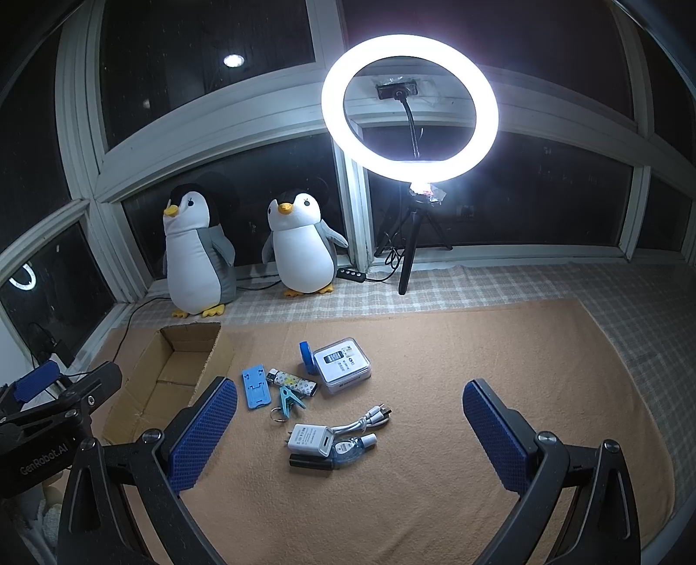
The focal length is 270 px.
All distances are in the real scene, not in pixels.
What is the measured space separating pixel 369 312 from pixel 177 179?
1.847 feet

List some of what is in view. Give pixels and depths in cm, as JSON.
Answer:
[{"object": "white charger plug", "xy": [310, 439], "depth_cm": 28.2}, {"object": "open cardboard box", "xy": [174, 374], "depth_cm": 41.1}, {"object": "white box", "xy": [342, 364], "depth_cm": 37.5}, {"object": "tripod", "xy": [409, 109], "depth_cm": 33.4}, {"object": "patterned lighter", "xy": [292, 381], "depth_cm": 37.7}, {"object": "blue phone stand", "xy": [253, 386], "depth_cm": 38.2}]

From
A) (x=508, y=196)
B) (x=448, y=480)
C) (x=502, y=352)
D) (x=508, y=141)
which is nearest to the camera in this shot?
(x=448, y=480)

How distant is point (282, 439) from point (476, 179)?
1.998 feet

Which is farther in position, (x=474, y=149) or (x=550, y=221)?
(x=550, y=221)

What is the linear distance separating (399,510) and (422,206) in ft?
1.561

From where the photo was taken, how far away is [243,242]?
630 mm

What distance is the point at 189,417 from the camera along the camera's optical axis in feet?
0.247

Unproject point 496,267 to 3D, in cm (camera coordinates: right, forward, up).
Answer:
(34.5, 56.0, 8.1)

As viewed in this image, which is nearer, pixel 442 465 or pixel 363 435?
pixel 442 465

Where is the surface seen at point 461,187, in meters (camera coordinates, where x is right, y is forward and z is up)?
(0.246, 0.515, 0.251)

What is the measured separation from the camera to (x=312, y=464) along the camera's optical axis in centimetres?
27.1

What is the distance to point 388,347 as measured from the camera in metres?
0.422

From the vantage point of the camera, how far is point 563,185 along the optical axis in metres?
0.464

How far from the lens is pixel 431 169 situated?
0.381 m

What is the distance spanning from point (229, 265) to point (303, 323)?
20.7cm

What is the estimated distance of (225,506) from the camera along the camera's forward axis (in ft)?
0.767

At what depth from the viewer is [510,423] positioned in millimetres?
71
